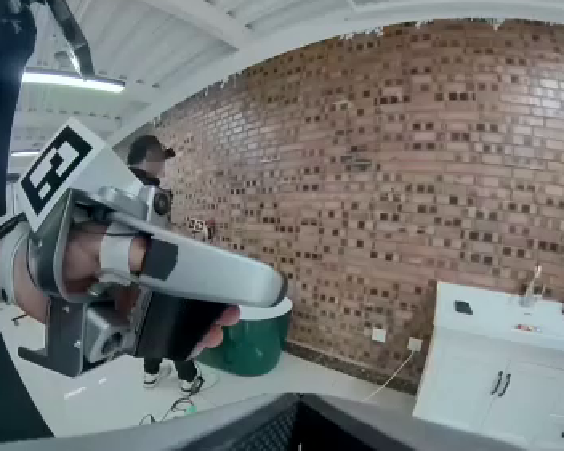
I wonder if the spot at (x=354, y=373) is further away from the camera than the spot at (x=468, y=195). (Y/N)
Y
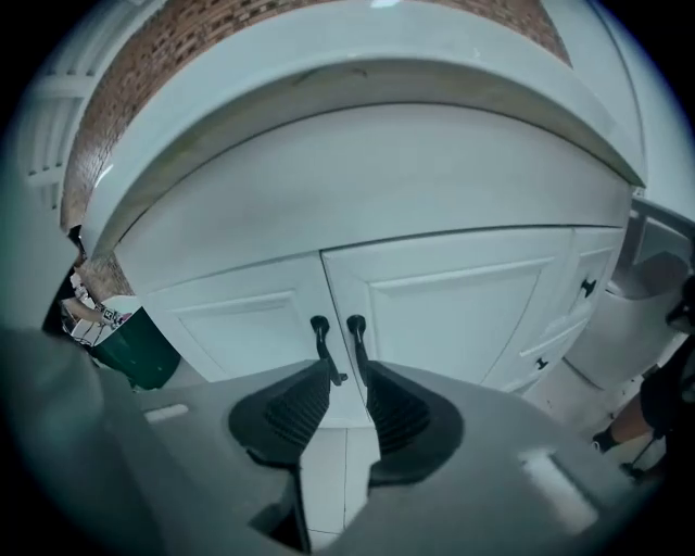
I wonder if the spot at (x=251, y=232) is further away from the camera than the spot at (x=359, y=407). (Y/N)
N
